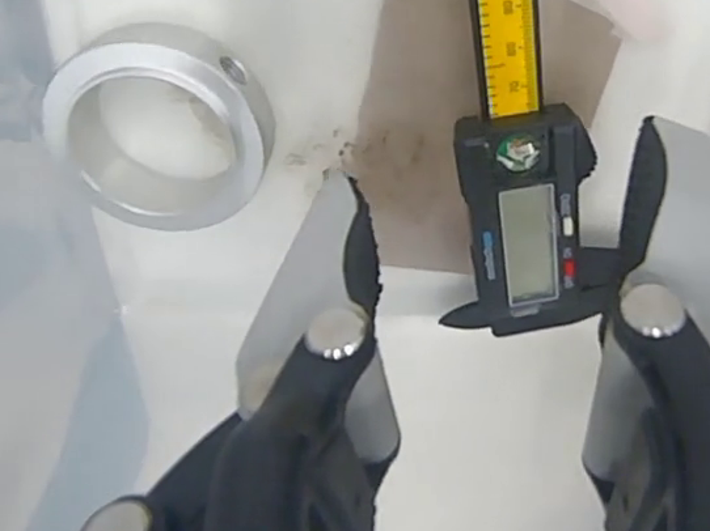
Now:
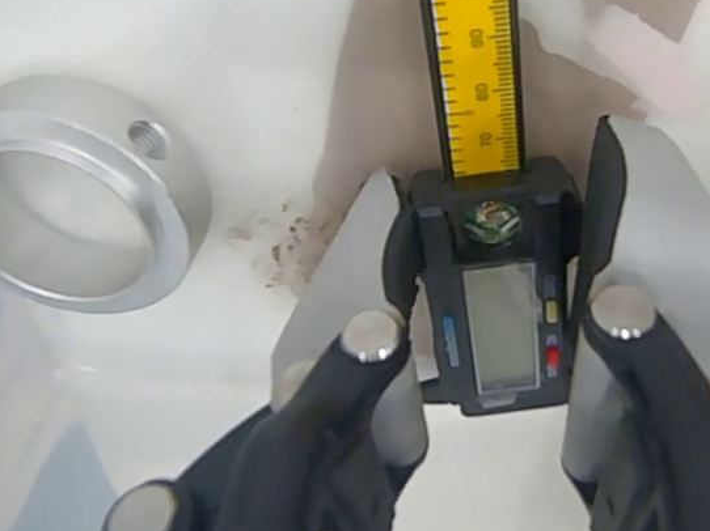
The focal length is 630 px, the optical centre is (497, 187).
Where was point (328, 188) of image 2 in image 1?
[371, 116]
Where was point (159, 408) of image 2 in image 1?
[209, 342]
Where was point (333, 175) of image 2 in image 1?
[375, 102]
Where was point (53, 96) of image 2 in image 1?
[156, 35]
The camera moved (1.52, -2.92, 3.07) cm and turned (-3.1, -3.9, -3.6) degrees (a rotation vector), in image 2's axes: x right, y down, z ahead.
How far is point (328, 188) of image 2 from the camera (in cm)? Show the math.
Same point in image 1: (371, 116)
Lens distortion: small
Corrected for the turn = (371, 116) rotated by (3.1, 3.9, 3.6) degrees = (420, 76)
Parallax in y = 76 - 188 = -112 px
Pixels from centre = 76 - 187 = -111 px
Depth = (focal length * move down - pixels from centre * move ahead) / parallax = (630 * (-2.92) - (-111) * 3.07) / (-112) = (-1839.6 - (-340.77)) / (-112) = -1498.83 / (-112) = 13.4 cm
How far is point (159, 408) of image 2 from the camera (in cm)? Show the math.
Same point in image 1: (209, 342)
Lens distortion: too large to triangulate
Depth ~ 17.2 cm
